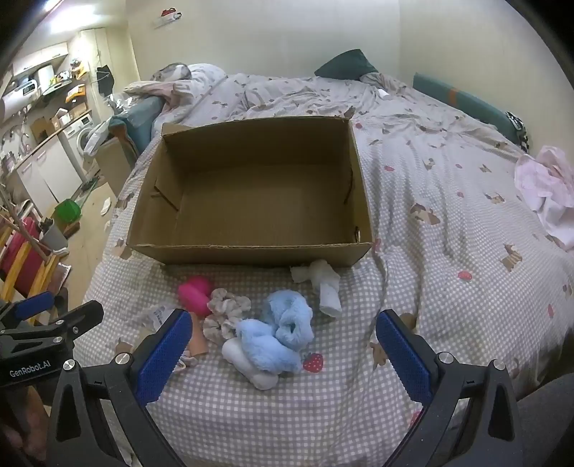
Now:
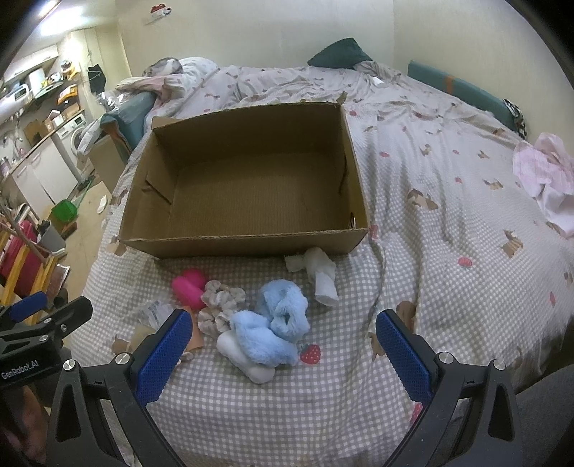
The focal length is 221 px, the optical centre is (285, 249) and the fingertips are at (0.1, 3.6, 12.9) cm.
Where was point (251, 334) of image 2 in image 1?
[257, 341]
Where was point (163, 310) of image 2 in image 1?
[168, 315]
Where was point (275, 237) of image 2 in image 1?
[282, 249]
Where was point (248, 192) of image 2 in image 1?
[254, 202]
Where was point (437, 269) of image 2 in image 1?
[438, 282]
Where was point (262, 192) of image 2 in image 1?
[268, 202]
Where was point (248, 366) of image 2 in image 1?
[252, 373]
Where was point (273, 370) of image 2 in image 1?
[277, 377]
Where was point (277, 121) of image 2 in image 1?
[284, 132]
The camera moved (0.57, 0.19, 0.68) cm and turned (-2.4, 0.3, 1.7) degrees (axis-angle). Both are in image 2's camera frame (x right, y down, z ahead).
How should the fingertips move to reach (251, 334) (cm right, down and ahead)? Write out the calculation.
Match in image 1: (257, 341)
Lens distortion: small
With the camera's turn undone = (257, 341) rotated by (2.4, -0.3, -1.7) degrees = (259, 331)
Disparity in x = 259 - 251 = 8 px, too small to triangulate
Depth ~ 18.2 cm
Right of the camera ~ -3.0 cm
Down from the camera ~ 7.5 cm
From the fingertips = (right, down, depth) - fingertips = (-3.0, 7.5, 18.2) - (0.1, 3.6, 12.9) = (-3.1, 3.9, 5.3) cm
Is that point where the fingertips would close? no
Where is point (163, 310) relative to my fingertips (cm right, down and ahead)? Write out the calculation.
Match in image 1: (168, 315)
Lens distortion: too large to triangulate
Depth ~ 23.3 cm
Right of the camera ~ -14.9 cm
Down from the camera ~ 7.4 cm
From the fingertips = (right, down, depth) - fingertips = (-14.9, 7.4, 23.3) - (0.1, 3.6, 12.9) = (-15.0, 3.8, 10.4) cm
Is that point where the fingertips would close? no
